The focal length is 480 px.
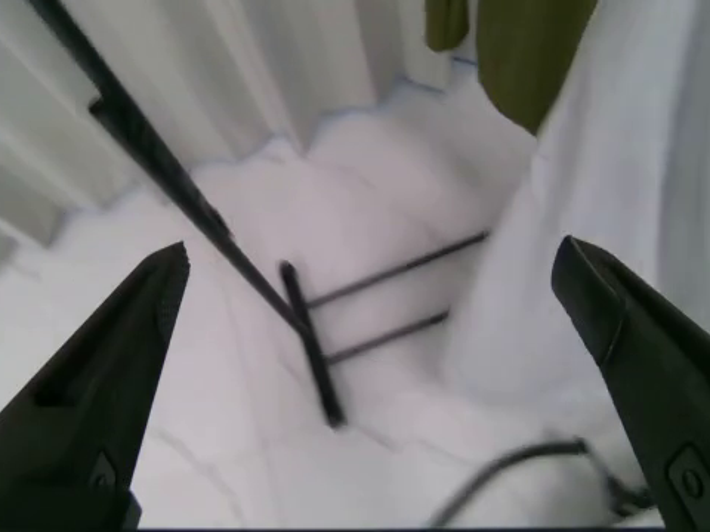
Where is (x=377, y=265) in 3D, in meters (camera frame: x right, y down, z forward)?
(0.056, -0.002, 1.184)

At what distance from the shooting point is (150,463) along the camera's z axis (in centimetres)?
105.5

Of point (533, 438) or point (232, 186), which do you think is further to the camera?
point (232, 186)

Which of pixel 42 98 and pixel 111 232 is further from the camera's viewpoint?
pixel 111 232

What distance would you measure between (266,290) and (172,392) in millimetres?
507

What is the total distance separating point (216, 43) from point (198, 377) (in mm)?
789

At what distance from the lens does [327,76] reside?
1291mm

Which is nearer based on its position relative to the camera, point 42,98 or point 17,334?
point 42,98

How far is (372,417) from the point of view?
102.4cm

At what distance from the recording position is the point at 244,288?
1.211 metres

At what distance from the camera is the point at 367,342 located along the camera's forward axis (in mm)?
1098

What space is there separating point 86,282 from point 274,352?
23.46 inches

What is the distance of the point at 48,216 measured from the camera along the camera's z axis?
131.1cm

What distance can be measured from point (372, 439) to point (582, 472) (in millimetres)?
402

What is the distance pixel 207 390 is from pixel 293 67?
826 millimetres

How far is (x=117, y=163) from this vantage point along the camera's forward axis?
1.248m

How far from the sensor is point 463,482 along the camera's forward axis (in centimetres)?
93.7

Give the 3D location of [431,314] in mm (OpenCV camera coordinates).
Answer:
(174, 110, 1103)

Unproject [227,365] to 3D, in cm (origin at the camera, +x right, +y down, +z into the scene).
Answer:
(-30.5, 23.8, 112.8)

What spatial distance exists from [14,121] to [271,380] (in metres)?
0.838

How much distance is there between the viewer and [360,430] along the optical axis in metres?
1.016
